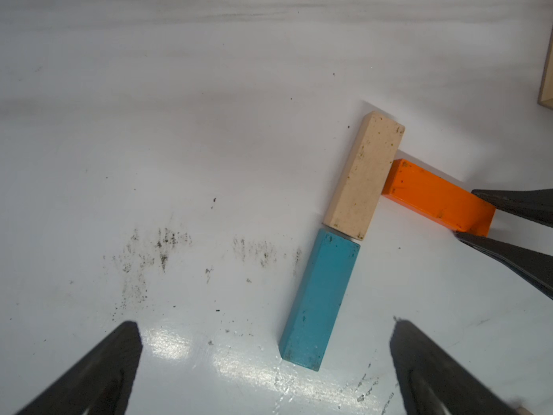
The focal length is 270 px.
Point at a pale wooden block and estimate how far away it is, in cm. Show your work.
Location: (354, 203)
Endpoints: (342, 232), (387, 117)
Apparent span = √((387 - 342)² + (232 - 117)²) = 123 px
True span ≈ 8.8 cm
Depth = focal length × true span / apparent span = 270 × 8.8 / 123 = 19.3 cm
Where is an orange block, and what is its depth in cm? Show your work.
Location: (414, 187)
Endpoints: (388, 174), (490, 225)
Apparent span = √((490 - 388)² + (225 - 174)²) = 114 px
True span ≈ 9.0 cm
Depth = focal length × true span / apparent span = 270 × 9.0 / 114 = 21.3 cm
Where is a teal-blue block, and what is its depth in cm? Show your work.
Location: (311, 318)
Endpoints: (297, 292), (339, 306)
Apparent span = √((339 - 297)² + (306 - 292)²) = 44 px
True span ≈ 3.1 cm
Depth = focal length × true span / apparent span = 270 × 3.1 / 44 = 19.0 cm
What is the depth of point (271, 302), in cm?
19.9
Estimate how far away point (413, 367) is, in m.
0.08
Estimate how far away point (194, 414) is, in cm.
19.0
